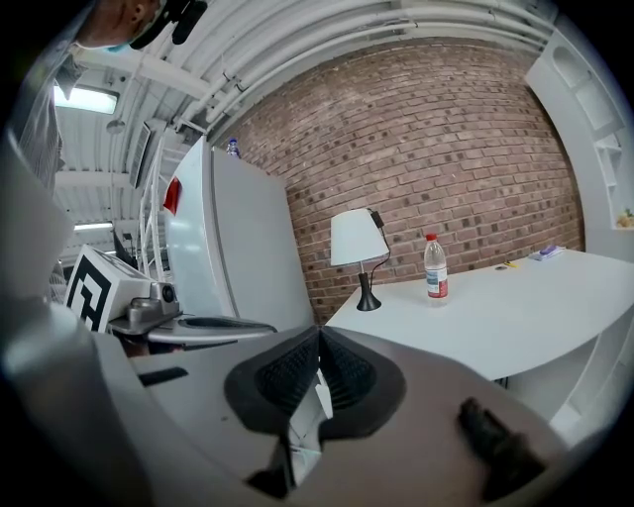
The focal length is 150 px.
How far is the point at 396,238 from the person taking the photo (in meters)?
0.742

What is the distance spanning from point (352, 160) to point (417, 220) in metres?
0.499

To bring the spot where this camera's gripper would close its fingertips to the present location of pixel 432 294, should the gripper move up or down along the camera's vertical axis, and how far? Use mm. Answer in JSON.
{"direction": "down", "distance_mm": 82}

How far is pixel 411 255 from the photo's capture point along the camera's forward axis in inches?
28.30

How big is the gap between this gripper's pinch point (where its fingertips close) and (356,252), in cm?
37.2

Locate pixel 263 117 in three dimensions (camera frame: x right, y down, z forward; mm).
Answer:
(-521, -1188, 1007)

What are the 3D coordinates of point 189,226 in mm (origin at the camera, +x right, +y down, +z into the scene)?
(-475, -89, 430)

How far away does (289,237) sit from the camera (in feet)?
2.833

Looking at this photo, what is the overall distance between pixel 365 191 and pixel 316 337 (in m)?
0.826

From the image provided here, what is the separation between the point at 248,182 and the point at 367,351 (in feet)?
2.465

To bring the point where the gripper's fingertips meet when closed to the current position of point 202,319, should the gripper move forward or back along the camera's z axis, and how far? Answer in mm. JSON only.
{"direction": "forward", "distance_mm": 19}

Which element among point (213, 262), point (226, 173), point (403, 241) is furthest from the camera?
point (403, 241)

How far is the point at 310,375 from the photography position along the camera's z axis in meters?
0.088

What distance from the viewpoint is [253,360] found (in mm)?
53

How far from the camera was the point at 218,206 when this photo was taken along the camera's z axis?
455 mm

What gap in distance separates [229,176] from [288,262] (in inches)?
20.04

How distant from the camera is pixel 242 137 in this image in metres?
1.120

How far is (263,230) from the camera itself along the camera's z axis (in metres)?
0.664

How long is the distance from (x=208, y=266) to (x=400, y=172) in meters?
0.959

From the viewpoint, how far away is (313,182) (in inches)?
35.27

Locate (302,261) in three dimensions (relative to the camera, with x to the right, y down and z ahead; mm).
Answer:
(-126, 74, 979)

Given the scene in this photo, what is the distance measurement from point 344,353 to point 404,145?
981 millimetres

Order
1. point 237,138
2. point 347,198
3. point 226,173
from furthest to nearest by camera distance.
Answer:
point 237,138, point 347,198, point 226,173

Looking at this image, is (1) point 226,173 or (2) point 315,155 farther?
(2) point 315,155

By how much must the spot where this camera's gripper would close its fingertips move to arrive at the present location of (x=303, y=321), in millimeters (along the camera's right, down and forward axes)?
(-96, 353, 699)

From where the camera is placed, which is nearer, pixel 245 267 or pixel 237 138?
pixel 245 267

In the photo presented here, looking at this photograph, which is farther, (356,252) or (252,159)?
(252,159)
